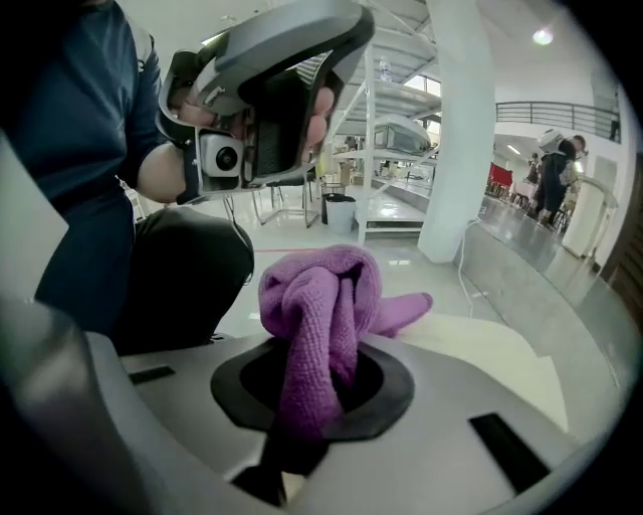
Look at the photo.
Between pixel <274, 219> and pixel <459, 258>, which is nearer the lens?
Pixel <459, 258>
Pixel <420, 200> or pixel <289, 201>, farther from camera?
Pixel <289, 201>
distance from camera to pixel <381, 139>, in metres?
0.80 m
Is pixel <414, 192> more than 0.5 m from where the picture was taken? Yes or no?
Yes
